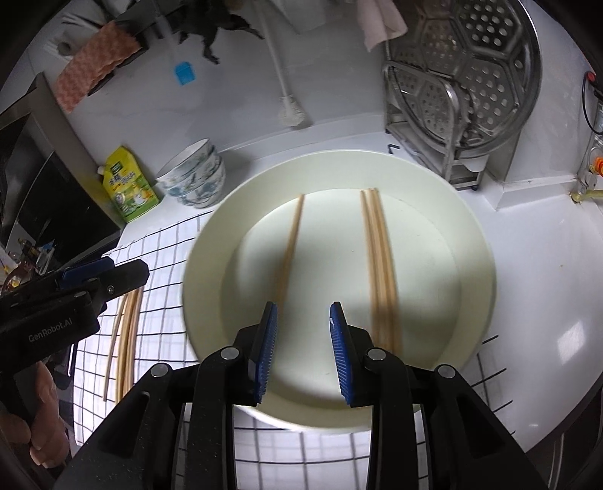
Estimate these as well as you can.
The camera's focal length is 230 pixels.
**Question:** In three-dimensional space, how far apart are the spot at (404, 199) and the spot at (201, 206)? A rough figure will do.
**Answer:** 343 millimeters

**Question:** Distance of the spot at (404, 199) from the lens? A rough figure will do.
**Answer:** 267 millimeters

**Question:** depth of the spot at (416, 79)
A rough figure will do.
**Answer:** 244 millimeters

**Question:** Distance of the spot at (307, 330) from the lens? A rough figure will do.
**Answer:** 214 millimeters

**Question:** Tell me if the spot at (355, 100) is farther away than the spot at (225, 235). Return a boolean.
**Answer:** true

